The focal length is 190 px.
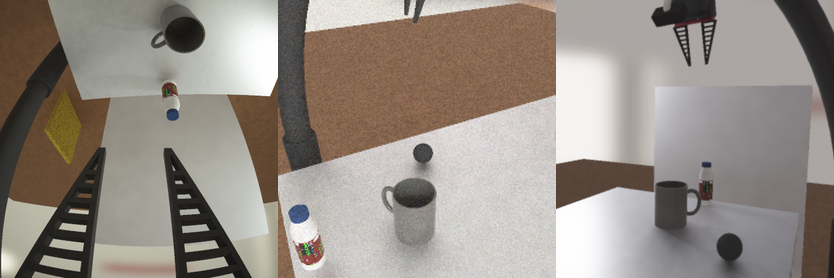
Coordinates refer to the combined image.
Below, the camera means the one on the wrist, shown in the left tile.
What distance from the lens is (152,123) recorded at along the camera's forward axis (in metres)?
0.882

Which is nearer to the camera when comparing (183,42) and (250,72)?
(183,42)

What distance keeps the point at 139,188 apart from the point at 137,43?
49.5 cm

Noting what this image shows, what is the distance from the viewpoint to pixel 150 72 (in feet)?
1.646

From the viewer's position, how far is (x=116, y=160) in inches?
30.48

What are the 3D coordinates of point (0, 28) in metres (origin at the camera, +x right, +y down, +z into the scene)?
(-1.088, -0.874, 1.023)

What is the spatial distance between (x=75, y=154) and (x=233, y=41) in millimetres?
2331

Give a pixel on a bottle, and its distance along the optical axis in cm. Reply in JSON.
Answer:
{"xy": [170, 99], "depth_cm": 46.3}

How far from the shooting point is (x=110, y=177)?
72.9 cm

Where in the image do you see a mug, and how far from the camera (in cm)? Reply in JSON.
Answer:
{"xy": [180, 30], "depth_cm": 39.4}

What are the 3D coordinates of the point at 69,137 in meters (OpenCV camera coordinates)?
(-0.631, -0.019, 1.645)

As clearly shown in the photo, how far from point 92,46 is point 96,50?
1.5cm

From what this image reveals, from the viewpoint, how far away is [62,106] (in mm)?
1501

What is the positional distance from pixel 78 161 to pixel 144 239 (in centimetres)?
216.5

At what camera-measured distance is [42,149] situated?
7.682 feet

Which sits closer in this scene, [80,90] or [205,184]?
[80,90]

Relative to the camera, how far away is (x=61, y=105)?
1.490m

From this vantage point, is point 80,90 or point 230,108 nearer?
point 80,90

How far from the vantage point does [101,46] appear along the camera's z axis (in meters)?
0.439
